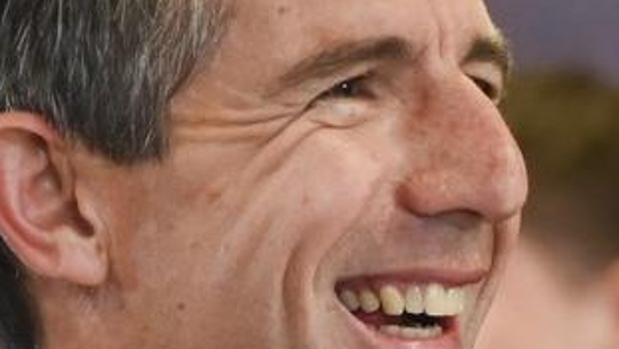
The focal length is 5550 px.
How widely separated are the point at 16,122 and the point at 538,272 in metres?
2.61

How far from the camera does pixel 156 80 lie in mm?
3643

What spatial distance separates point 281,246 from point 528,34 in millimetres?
5333

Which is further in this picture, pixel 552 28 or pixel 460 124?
pixel 552 28

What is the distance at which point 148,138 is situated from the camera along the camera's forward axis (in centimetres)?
364

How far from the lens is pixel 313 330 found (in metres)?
3.54

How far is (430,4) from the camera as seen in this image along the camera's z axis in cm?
366

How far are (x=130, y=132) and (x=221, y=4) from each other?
11cm

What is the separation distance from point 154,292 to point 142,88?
13 centimetres

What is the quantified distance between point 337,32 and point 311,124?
0.23 ft

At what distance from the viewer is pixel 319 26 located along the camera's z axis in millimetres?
3588

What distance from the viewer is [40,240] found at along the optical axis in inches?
148

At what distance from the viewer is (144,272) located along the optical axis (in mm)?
3656

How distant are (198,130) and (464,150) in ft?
0.62

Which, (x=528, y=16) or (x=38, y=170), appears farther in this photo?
(x=528, y=16)

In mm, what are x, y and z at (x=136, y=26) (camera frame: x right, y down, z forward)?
(-114, -97, 3653)

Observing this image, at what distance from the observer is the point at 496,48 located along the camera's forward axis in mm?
3750

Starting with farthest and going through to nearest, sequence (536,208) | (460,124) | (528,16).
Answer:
(528,16) > (536,208) > (460,124)

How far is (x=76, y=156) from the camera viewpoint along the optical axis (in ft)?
12.2

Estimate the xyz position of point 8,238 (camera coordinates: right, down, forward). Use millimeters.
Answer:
(-205, 44, 3793)

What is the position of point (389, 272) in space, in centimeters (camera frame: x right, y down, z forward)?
(5, 6, 357)

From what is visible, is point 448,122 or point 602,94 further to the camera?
point 602,94

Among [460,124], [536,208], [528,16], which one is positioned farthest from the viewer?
[528,16]
